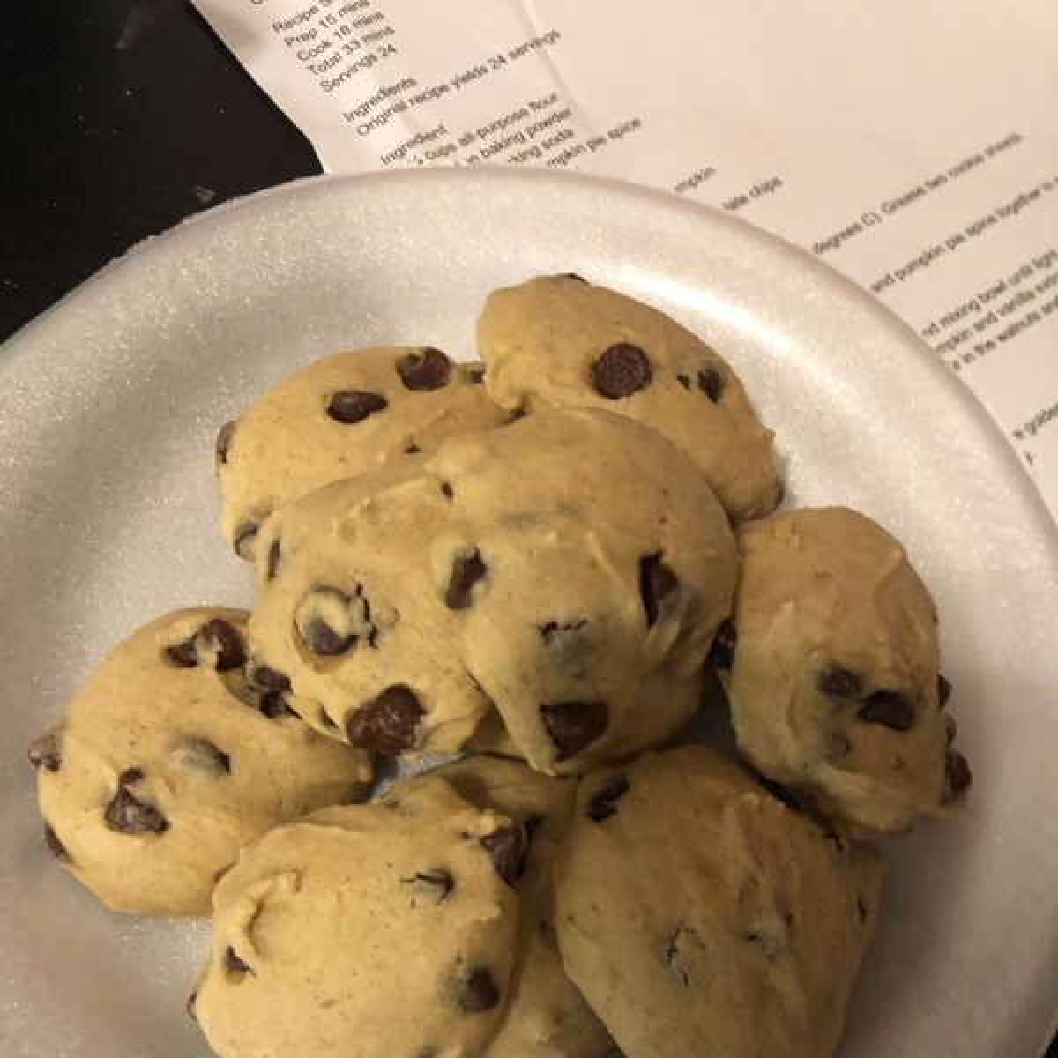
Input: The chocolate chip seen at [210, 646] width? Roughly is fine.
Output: 1 cm
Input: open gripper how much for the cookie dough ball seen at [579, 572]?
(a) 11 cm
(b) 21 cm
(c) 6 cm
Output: c
